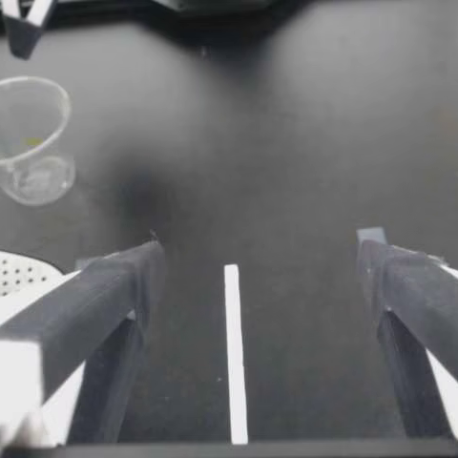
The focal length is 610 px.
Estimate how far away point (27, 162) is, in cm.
45.5
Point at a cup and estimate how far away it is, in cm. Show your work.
Position in the image: (5, 131)
Edges: (4, 79), (13, 197)
Size in pixels = sqrt((13 - 4)^2 + (197 - 79)^2) = 118 px
True size ≈ 9.1 cm
Distance = focal length * true size / size in pixels = 610 * 9.1 / 118 = 47.0 cm
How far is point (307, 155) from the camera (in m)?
0.49
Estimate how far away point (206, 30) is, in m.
0.59
